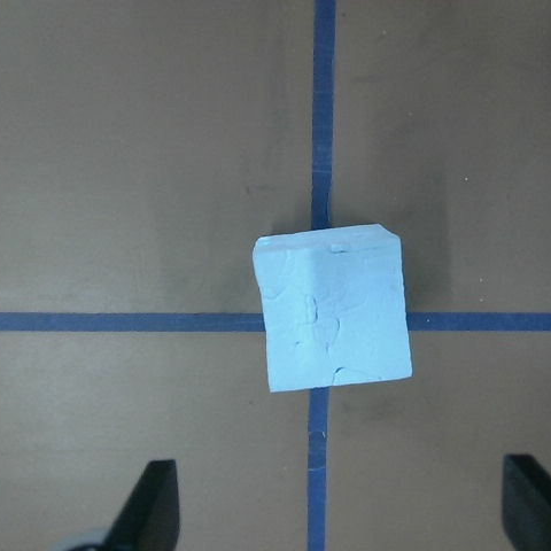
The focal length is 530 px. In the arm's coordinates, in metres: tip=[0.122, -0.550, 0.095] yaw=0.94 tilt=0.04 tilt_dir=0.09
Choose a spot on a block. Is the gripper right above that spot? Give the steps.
Block: at (332, 287)
Spot straight below the gripper: (322, 394)
Gap right in the image ~ 0.005 m
Gap up in the image ~ 0.046 m
Image right, in the arm's axes = (cos(yaw), sin(yaw)) = (cos(0.94), sin(0.94)) = (0.590, 0.808)
Image up, in the arm's axes = (-sin(yaw), cos(yaw)) = (-0.808, 0.590)
Move = gap right * image right + gap up * image up = 0.005 * (0.590, 0.808) + 0.046 * (-0.808, 0.590) = (-0.034, 0.031) m
New position = tip + move = (0.122, -0.550) + (-0.034, 0.031) = (0.088, -0.519) m
Distance to move = sqrt((-0.034)**2 + 0.031**2) = 0.046 m
Lined up (within 0.02 m)? 0.046 >= 0.02, so no
